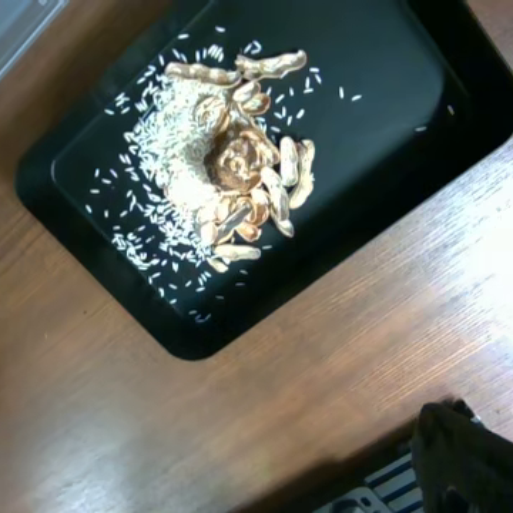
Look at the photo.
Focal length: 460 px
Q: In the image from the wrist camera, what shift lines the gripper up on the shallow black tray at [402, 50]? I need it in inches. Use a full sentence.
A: In the wrist camera view, aligning the jaws with the shallow black tray at [402, 50] takes a move of 5.1 in to the right and 2.7 in up.
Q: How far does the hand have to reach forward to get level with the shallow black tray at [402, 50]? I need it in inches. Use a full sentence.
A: Projected onto the approach axis, the distance from the fingertips to the shallow black tray at [402, 50] comes to 9.6 in.
